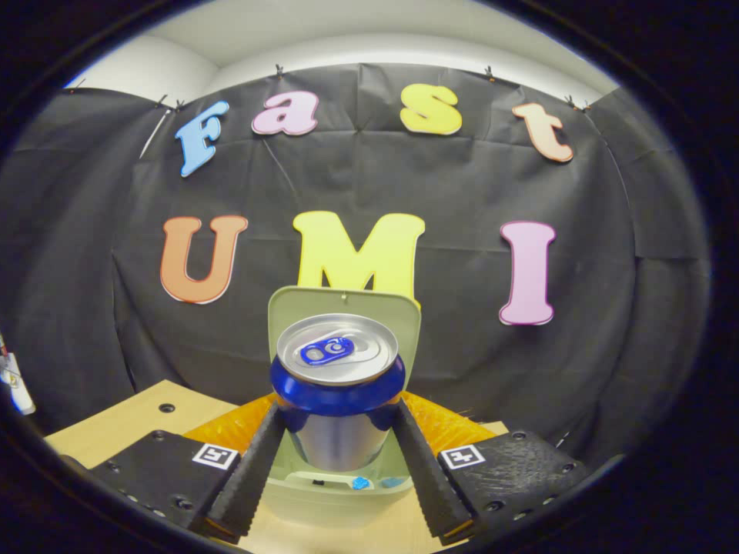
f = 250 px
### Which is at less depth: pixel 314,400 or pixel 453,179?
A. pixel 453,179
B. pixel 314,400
B.

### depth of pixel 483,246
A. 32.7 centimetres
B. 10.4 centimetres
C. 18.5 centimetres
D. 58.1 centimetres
D.

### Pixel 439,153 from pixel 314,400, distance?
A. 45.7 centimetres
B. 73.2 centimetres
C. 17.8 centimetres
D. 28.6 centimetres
B.

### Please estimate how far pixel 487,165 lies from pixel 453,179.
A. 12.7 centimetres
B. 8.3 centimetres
A.

